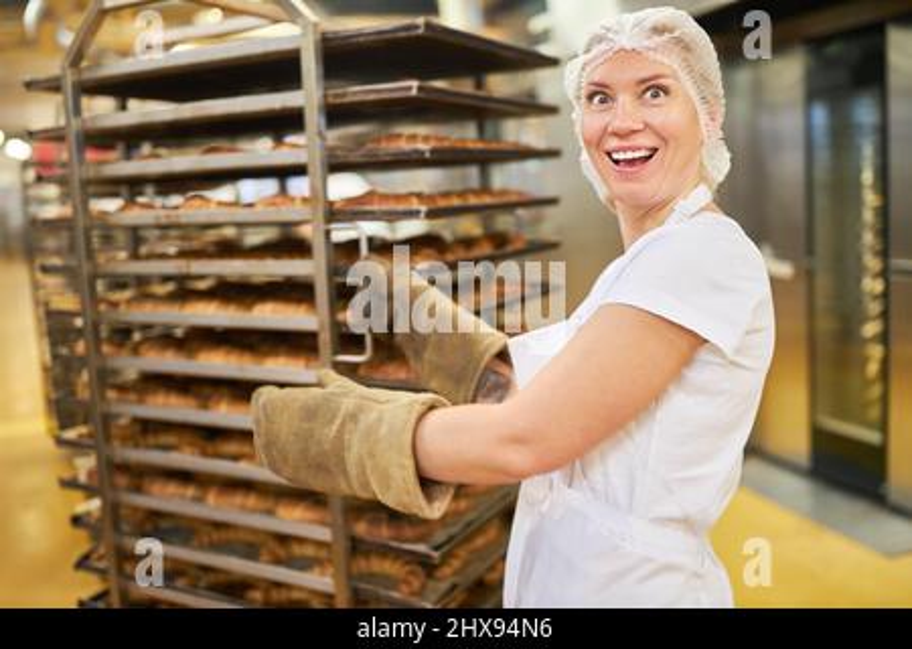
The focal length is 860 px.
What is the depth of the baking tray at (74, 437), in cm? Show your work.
Edges: (54, 438), (93, 437)
Real span ≈ 12.5 cm
Apparent span = √((93 − 54)² + (438 − 437)²) = 39 px
Depth = focal length × real span / apparent span = 860 × 12.5 / 39 = 275.6 cm
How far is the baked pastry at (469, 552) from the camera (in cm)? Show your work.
Edges: (431, 576), (506, 523)
Real span ≈ 26.5 cm
Apparent span = √((506 − 431)² + (576 − 523)²) = 92 px
Depth = focal length × real span / apparent span = 860 × 26.5 / 92 = 247.7 cm
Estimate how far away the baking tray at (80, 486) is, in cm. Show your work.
Edges: (58, 480), (96, 489)
Real span ≈ 12.7 cm
Apparent span = √((96 − 58)² + (489 − 480)²) = 39 px
Depth = focal length × real span / apparent span = 860 × 12.7 / 39 = 280.1 cm
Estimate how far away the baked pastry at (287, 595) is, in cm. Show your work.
Edges: (242, 597), (332, 598)
Real span ≈ 26.9 cm
Apparent span = √((332 − 242)² + (598 − 597)²) = 90 px
Depth = focal length × real span / apparent span = 860 × 26.9 / 90 = 257.0 cm
